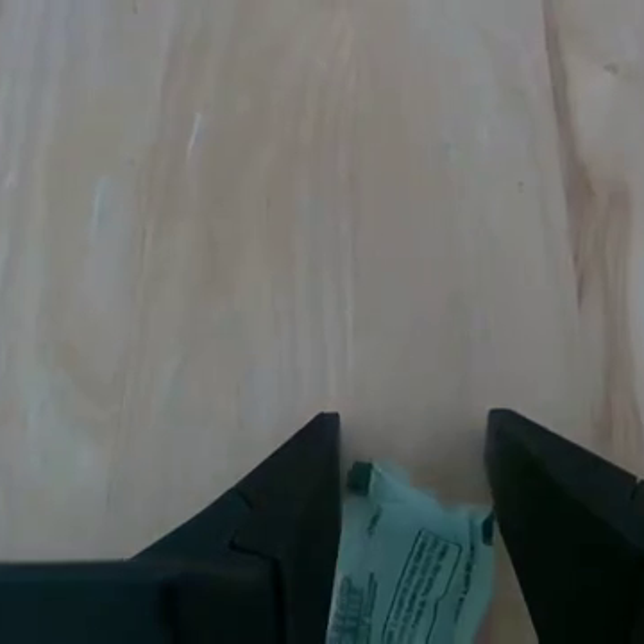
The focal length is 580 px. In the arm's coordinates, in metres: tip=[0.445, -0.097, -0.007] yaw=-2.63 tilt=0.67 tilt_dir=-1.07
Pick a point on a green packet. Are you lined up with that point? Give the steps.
Green packet: at (414, 560)
Where the gripper would land, going straight down: (410, 428)
Gap right in the image: about 0.000 m
Gap up in the image: about -0.023 m
Image right, in the arm's axes = (cos(yaw), sin(yaw)) = (cos(-2.63), sin(-2.63)) = (-0.872, -0.490)
Image up, in the arm's axes = (-sin(yaw), cos(yaw)) = (0.490, -0.872)
Move = gap right * image right + gap up * image up = 0.000 * (-0.872, -0.490) + (-0.023) * (0.490, -0.872) = (-0.011, 0.020) m
Target = tip + move = (0.445, -0.097) + (-0.011, 0.020) = (0.434, -0.077) m
Length of the move = sqrt((-0.011)^2 + 0.020^2) = 0.023 m
Lined up (within 0.02 m)? 0.023 >= 0.02, so no
